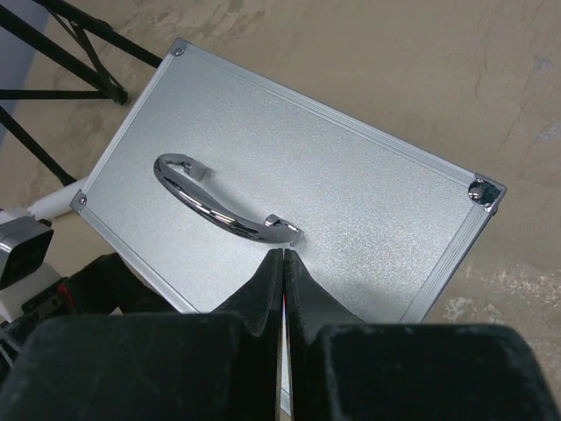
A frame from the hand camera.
| depth reading for the surface at (332, 160) | 7.8 inches |
| depth reading for the surface at (15, 224) | 9.7 inches |
| depth reading for the surface at (354, 47) | 15.3 inches |
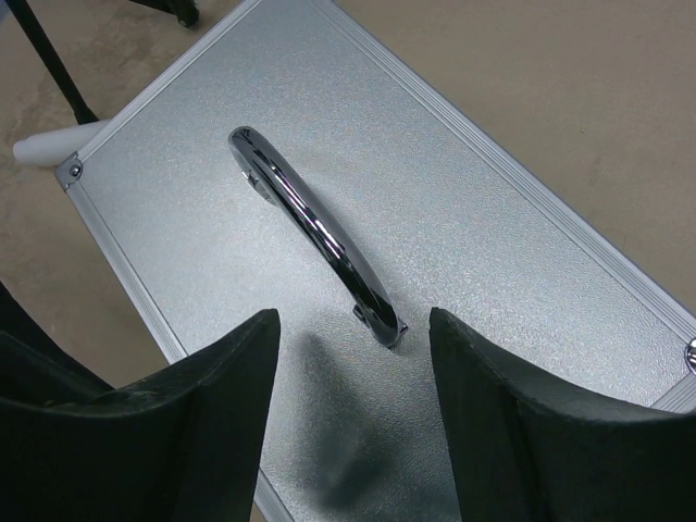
| depth reading for the surface at (487, 44) | 13.6 inches |
| depth reading for the surface at (315, 162) | 7.0 inches |
| depth reading for the surface at (460, 72) | 13.6 inches |
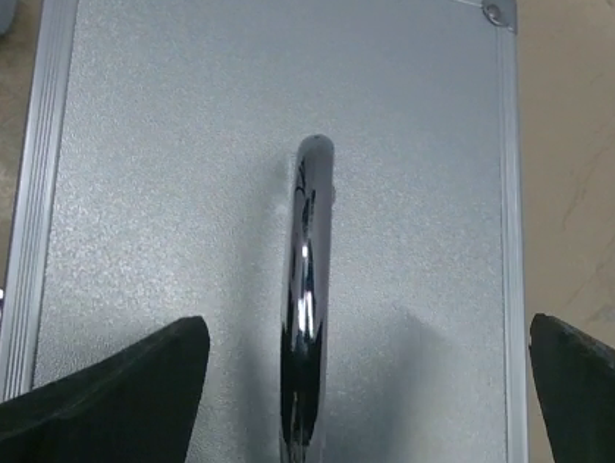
| depth reading for the surface at (78, 429) | 3.5 inches |
| depth reading for the surface at (151, 53) | 6.9 inches |
| depth reading for the surface at (131, 131) | 6.6 inches |
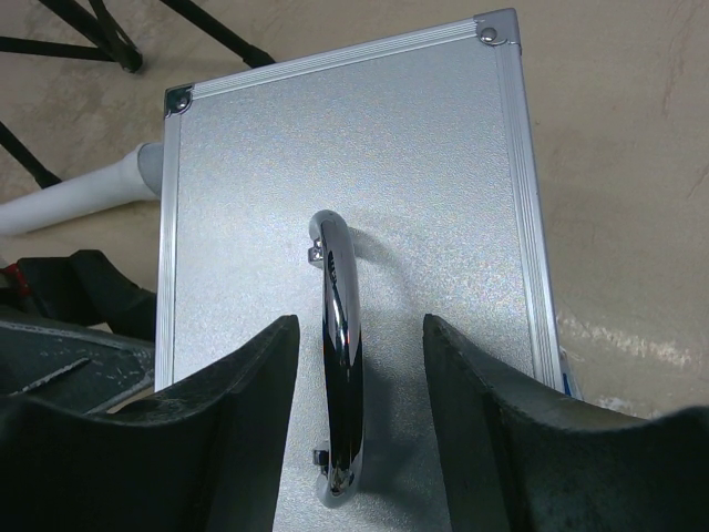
| depth reading for the surface at (603, 27) | 12.2 inches |
| depth reading for the surface at (194, 39) | 16.2 inches |
| depth reading for the surface at (378, 287) | 6.3 inches |
